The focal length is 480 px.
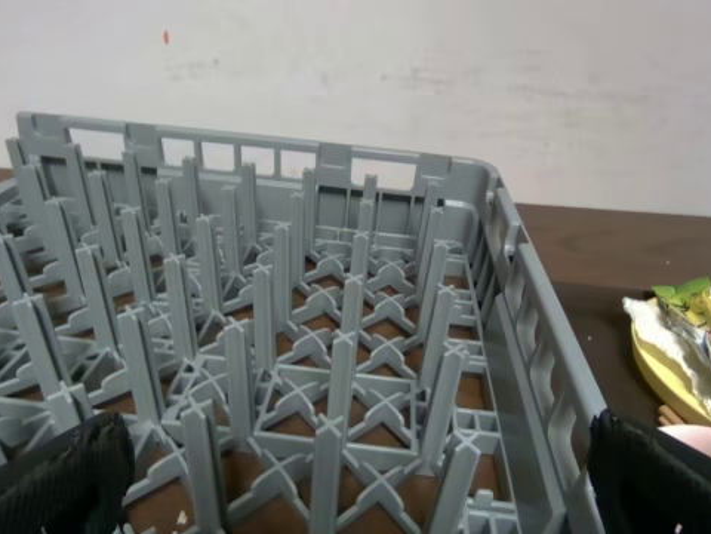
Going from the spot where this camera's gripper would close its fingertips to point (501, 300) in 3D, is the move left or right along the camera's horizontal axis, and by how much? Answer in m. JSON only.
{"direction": "right", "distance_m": 0.102}

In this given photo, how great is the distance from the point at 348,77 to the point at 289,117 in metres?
0.08

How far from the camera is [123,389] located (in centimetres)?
30.0

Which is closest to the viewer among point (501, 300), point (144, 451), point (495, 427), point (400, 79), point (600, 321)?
point (144, 451)

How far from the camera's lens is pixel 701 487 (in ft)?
0.21

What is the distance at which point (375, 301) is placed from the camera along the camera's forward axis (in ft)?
1.30

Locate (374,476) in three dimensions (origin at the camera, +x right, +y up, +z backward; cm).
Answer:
(0.9, -10.7, -24.5)

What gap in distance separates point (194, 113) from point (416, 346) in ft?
1.30

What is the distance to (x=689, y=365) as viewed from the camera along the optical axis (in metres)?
0.34

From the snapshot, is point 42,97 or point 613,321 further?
point 42,97

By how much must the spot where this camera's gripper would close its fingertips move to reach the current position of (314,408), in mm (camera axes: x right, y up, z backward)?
(-25, -56, -209)

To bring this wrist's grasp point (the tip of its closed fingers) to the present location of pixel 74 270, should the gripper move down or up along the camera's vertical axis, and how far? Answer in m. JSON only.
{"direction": "up", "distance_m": 0.031}

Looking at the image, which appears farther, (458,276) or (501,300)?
(458,276)

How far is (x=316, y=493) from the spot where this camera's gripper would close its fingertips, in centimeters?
12.5

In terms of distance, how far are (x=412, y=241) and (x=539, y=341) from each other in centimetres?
23.5

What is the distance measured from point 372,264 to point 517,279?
0.15 meters

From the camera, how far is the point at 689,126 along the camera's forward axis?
0.58 meters

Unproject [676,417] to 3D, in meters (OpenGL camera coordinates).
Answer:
(0.210, -0.099, -0.312)

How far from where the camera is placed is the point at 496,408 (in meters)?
0.30

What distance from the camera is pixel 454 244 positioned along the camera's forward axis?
1.559 feet

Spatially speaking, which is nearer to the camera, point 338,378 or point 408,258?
point 338,378

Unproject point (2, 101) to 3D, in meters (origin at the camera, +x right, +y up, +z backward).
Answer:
(-0.415, 0.194, -0.559)

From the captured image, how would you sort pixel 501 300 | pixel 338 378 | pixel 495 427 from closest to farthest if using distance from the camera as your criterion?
pixel 338 378
pixel 495 427
pixel 501 300

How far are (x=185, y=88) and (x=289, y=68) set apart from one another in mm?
122

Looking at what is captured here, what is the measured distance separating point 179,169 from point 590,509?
446 millimetres

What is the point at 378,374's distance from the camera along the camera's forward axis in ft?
1.08

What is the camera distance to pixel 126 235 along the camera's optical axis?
0.34 m
